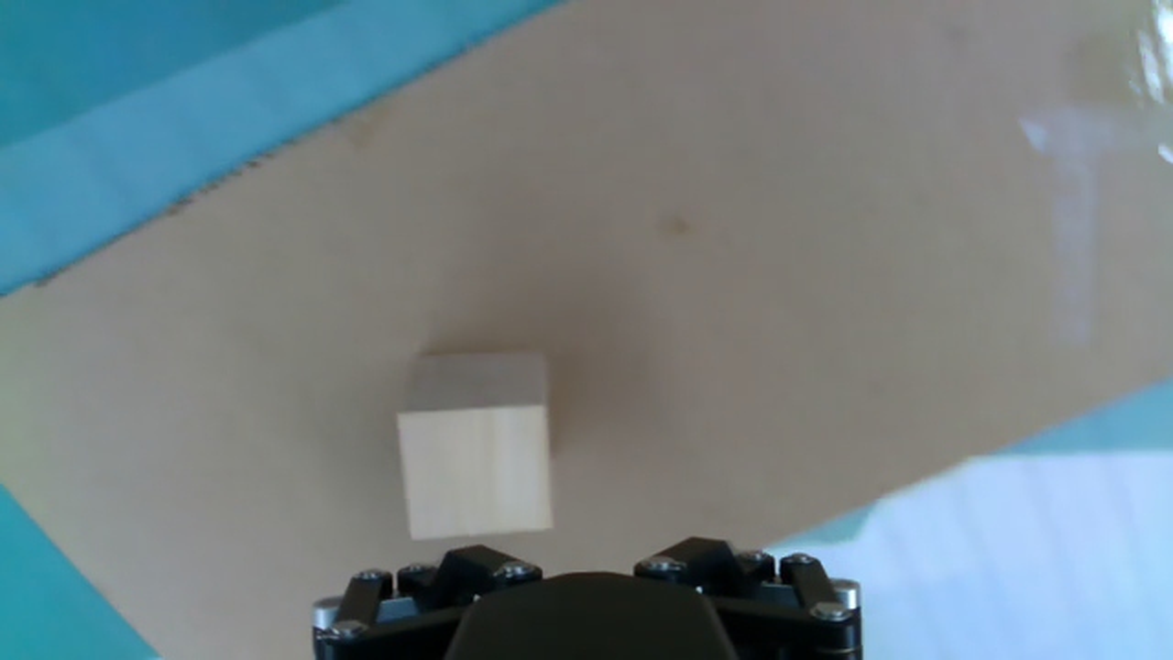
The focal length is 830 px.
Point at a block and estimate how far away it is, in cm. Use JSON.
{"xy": [473, 428], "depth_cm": 33.2}
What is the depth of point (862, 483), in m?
0.431
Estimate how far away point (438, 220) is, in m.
0.364
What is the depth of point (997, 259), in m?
0.387
